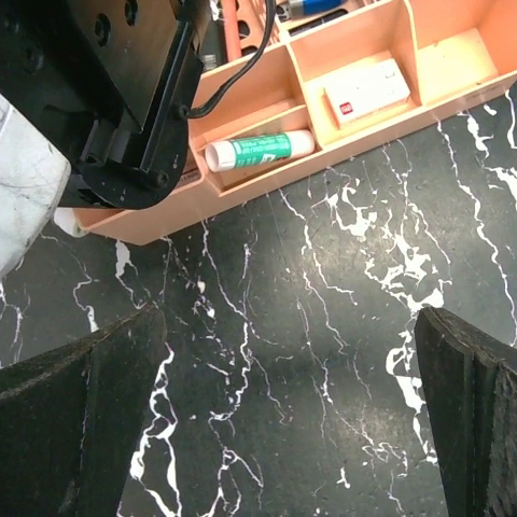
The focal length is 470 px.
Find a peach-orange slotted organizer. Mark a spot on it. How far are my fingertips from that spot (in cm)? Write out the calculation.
Where the fingertips would meet: at (287, 317), depth ≈ 14.9 cm
Peach-orange slotted organizer: at (455, 40), depth ≈ 37.9 cm
Ahead = object depth - fingertip depth = 37.9 - 14.9 = 23.0 cm
Right of the fingertips ≈ 12.4 cm
Down from the fingertips ≈ -19.9 cm
Total distance = sqrt(ahead^2 + right^2 + down^2) = sqrt(23.0^2 + 12.4^2 + (-19.9)^2) = 32.8 cm
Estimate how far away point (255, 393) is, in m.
0.364
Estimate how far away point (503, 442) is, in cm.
8.6
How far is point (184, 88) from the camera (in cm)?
16.1
